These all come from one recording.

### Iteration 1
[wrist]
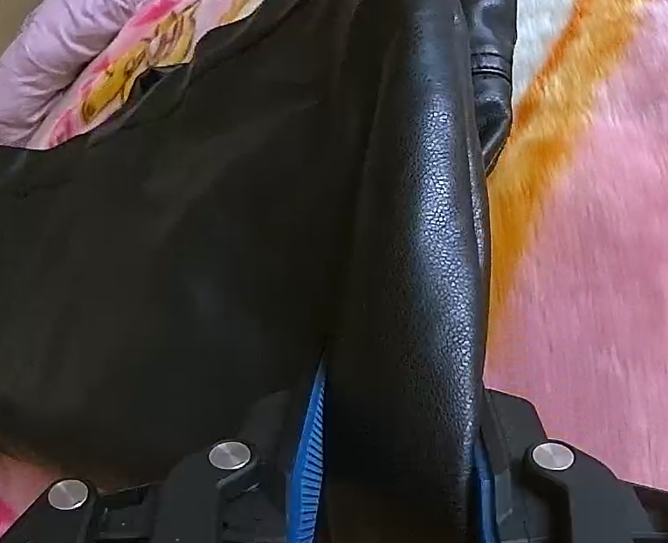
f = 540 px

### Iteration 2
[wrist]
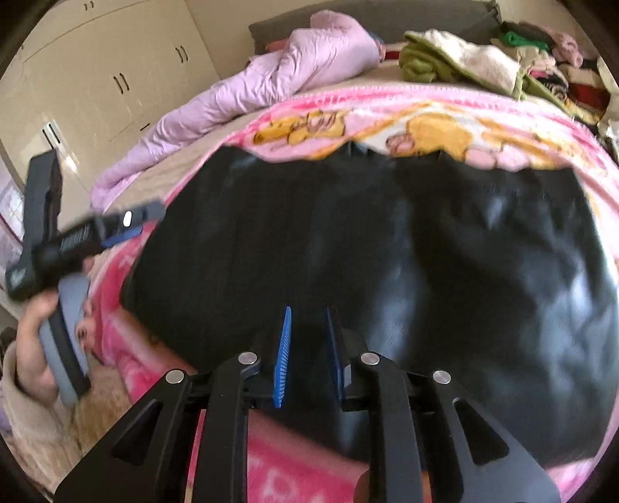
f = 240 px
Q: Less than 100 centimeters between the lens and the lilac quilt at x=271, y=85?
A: yes
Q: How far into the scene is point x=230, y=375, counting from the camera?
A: 6.6 centimeters
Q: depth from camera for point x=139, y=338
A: 20.4 centimeters
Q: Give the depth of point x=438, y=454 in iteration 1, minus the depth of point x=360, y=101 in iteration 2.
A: -37.9 centimeters
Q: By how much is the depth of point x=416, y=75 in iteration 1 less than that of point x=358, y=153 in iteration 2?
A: 13.3 centimeters
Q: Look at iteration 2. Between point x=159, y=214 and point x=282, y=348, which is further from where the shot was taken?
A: point x=159, y=214
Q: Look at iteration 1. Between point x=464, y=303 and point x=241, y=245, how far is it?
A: 9.5 centimeters
